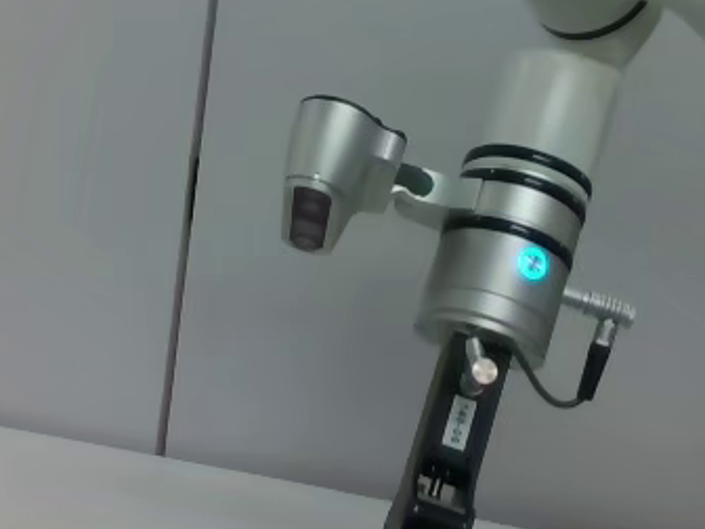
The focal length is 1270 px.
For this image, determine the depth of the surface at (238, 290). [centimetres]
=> 82.5 centimetres
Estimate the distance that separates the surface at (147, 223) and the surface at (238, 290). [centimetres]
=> 7.4 centimetres
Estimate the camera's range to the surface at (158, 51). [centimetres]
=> 80.3 centimetres
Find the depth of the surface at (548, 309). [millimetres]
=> 525 millimetres
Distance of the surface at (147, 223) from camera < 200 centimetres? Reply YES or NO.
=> YES
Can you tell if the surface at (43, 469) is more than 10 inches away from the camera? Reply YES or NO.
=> YES
